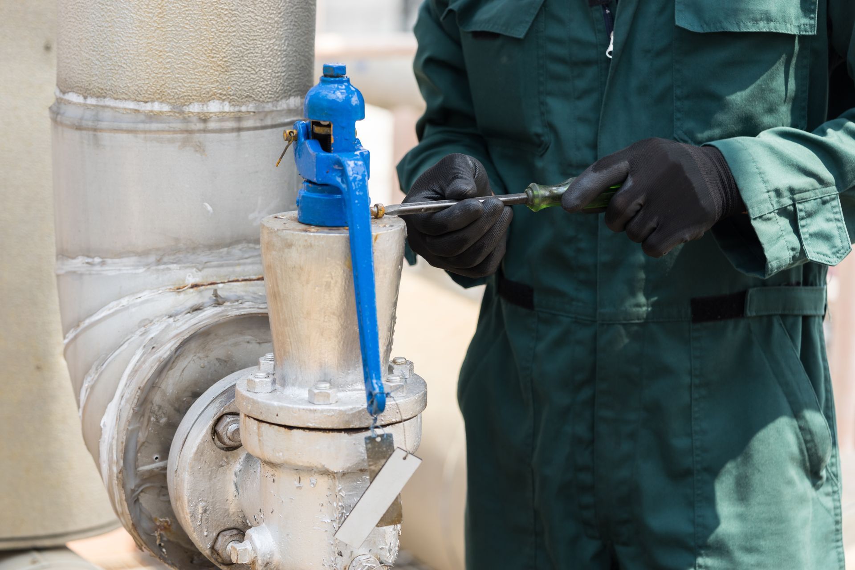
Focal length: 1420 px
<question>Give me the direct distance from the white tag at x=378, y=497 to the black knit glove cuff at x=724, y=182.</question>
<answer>50.3 cm</answer>
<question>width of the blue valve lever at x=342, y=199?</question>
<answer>6.2 cm</answer>
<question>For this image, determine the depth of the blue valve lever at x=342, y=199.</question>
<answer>125.8 cm</answer>
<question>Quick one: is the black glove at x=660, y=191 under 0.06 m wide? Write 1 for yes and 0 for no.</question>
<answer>0</answer>
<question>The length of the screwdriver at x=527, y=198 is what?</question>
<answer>24.8 cm</answer>
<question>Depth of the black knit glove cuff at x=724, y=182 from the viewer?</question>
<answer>144.7 cm</answer>
